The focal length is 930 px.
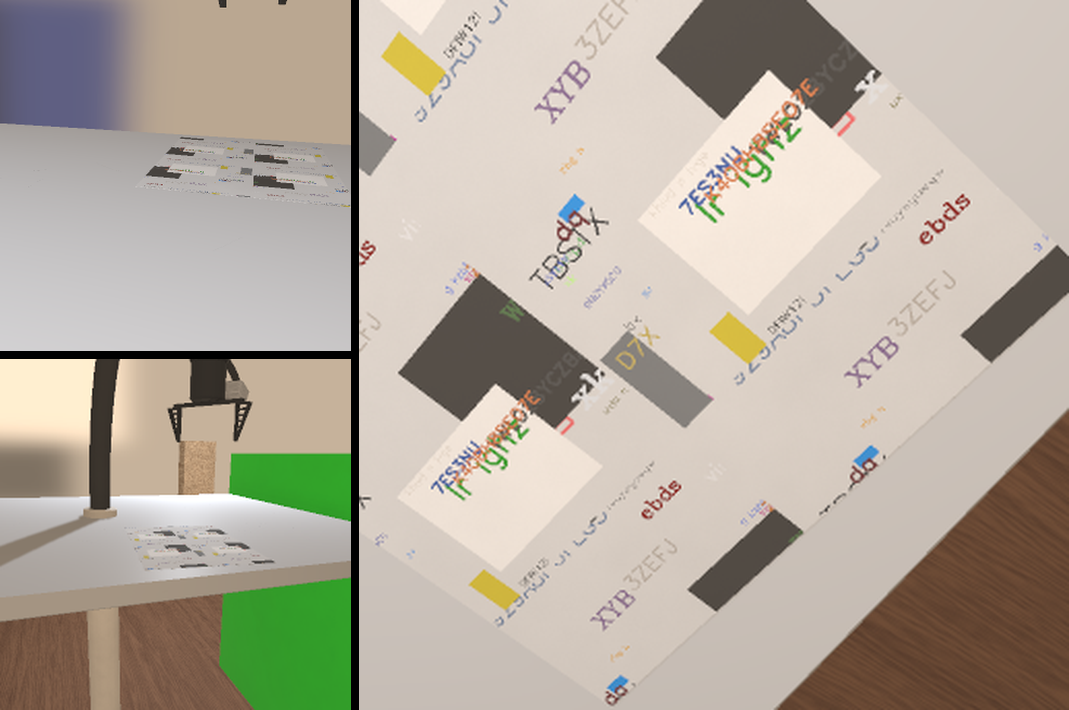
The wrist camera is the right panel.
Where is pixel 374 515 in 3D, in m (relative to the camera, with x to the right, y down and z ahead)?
(-0.111, 0.052, 0.292)

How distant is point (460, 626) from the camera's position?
0.310 metres

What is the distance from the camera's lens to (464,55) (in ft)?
0.806

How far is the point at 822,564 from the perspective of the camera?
31.1cm

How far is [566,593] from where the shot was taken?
0.308m

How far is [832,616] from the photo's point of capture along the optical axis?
31.8 cm

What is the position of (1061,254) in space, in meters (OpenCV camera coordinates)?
(0.097, -0.028, 0.279)

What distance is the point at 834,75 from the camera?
256 mm

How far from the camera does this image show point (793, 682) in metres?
0.327

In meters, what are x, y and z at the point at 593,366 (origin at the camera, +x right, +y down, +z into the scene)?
(-0.037, 0.004, 0.280)

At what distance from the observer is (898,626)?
4.559 ft

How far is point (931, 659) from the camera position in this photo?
55.70 inches
